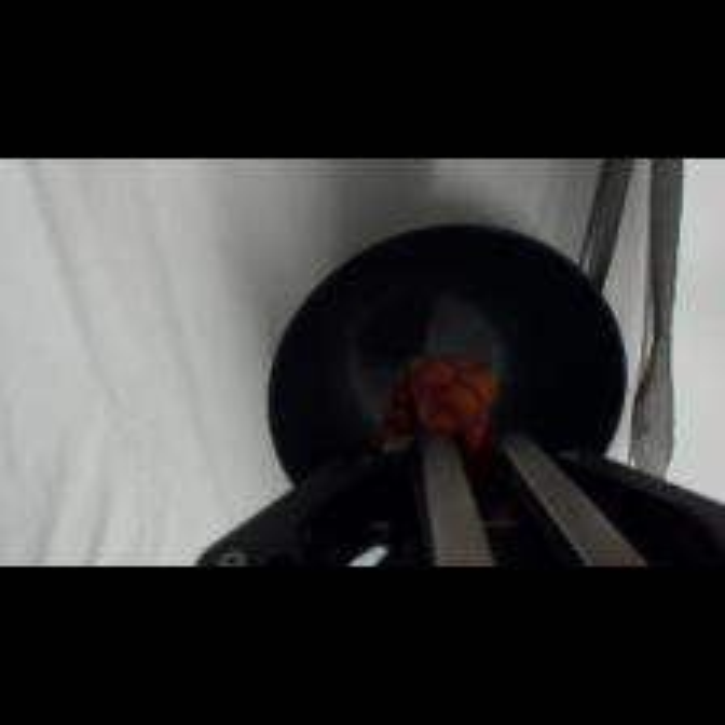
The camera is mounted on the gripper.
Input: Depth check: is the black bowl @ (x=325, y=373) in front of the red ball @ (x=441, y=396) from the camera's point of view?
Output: No.
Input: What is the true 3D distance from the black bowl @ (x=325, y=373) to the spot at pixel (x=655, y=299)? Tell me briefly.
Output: roughly 203 millimetres
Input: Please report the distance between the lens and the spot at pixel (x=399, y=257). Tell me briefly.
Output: Around 187 millimetres.
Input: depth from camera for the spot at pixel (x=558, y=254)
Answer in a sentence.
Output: The depth is 169 millimetres.
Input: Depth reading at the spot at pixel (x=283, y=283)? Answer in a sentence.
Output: It's about 226 millimetres away.
